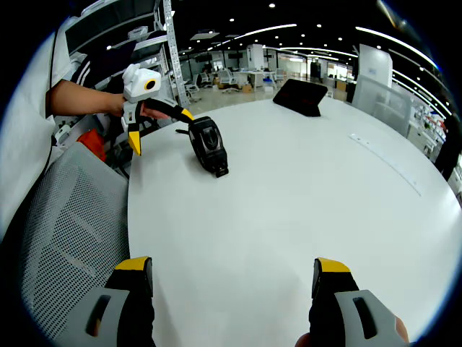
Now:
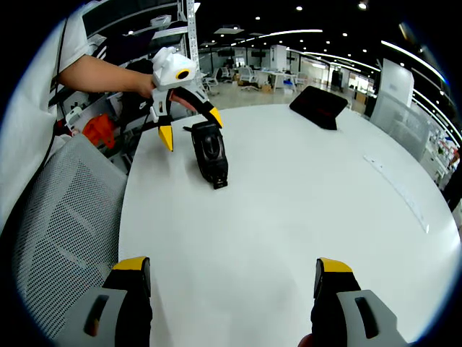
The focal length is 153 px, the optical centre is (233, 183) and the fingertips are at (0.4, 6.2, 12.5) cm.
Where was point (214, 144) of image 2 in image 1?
[212, 135]
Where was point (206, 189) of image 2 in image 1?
[208, 178]
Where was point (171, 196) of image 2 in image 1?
[175, 189]
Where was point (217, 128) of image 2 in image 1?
[213, 122]
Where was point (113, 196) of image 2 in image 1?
[117, 201]
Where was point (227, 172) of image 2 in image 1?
[227, 161]
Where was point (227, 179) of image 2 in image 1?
[228, 166]
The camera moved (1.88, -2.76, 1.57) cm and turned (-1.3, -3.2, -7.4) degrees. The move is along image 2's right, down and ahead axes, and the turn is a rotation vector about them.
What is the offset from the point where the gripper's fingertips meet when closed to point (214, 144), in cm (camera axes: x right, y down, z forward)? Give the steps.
Same point in image 1: (212, 135)
Lens distortion: too large to triangulate
Estimated depth ≈ 23.1 cm
Right of the camera ≈ -3.0 cm
Down from the camera ≈ -6.0 cm
From the fingertips = (right, down, depth) − fingertips = (-3.0, -6.0, 23.1) − (0.4, 6.2, 12.5) = (-3.4, -12.2, 10.6) cm
If I closed now, would that point be between the fingertips? no
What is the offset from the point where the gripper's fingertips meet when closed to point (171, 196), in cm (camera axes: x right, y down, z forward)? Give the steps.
Same point in image 1: (175, 189)
Lens distortion: small
Corrected for the turn = (175, 189) rotated by (1.3, 3.2, 7.4) degrees = (185, 179)
Disparity in y = 179 − 196 = -17 px
Pixels from centre = 179 − 183 = -4 px
Depth = (focal length × move down − pixels from centre × move ahead) ÷ disparity = (153 × (-2.76) − (-4) × 1.57) ÷ (-17) = (-422.28 − (-6.28)) ÷ (-17) = -416 ÷ (-17) = 24.5 cm
Right of the camera ≈ -10.5 cm
Down from the camera ≈ 2.2 cm
From the fingertips = (right, down, depth) − fingertips = (-10.5, 2.2, 24.5) − (0.4, 6.2, 12.5) = (-10.9, -4.0, 12.0) cm
If I closed now, would that point be between the fingertips? no
